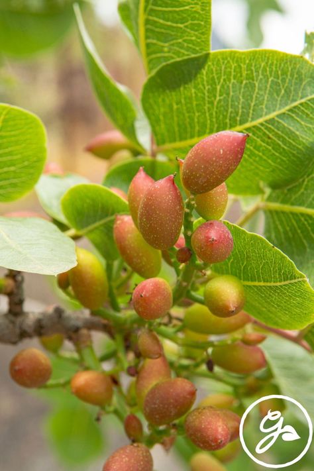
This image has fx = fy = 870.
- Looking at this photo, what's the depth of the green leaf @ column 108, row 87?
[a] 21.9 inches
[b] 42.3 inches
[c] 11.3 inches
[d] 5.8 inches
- c
